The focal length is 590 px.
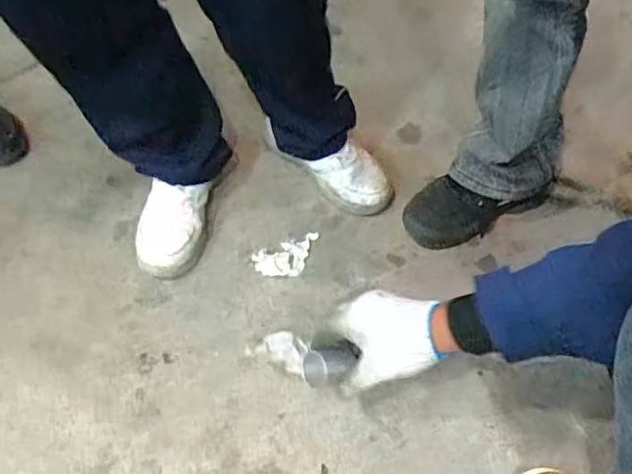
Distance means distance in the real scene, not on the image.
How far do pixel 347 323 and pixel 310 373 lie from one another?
72mm

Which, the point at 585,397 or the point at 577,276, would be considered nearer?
the point at 577,276

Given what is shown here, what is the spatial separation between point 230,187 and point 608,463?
2.029 feet

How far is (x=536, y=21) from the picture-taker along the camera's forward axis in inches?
25.29

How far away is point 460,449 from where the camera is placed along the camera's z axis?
692 mm

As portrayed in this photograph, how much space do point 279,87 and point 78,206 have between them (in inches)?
13.84

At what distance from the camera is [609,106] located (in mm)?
1003

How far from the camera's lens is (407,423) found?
2.320 feet

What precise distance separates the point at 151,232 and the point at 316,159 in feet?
0.856

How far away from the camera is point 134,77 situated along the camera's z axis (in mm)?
711

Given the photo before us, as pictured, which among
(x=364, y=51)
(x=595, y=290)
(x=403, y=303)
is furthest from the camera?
(x=364, y=51)

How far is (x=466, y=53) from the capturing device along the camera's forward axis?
109.2 cm

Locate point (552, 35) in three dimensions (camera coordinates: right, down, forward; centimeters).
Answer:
(26.6, -22.7, 65.8)

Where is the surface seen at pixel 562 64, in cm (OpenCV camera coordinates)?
(29.3, -20.5, 69.3)

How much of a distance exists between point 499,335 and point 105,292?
52.5 centimetres

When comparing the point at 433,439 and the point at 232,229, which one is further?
the point at 232,229

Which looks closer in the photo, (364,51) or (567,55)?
(567,55)

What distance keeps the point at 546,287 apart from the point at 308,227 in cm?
44.0

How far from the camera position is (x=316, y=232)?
0.862 m

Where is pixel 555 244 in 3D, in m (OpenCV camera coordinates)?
(0.353, 0.011, 0.859)

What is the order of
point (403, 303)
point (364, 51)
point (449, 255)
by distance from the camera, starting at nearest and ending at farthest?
point (403, 303) < point (449, 255) < point (364, 51)

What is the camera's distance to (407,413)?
0.713 m

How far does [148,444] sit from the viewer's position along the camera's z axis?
2.259 ft
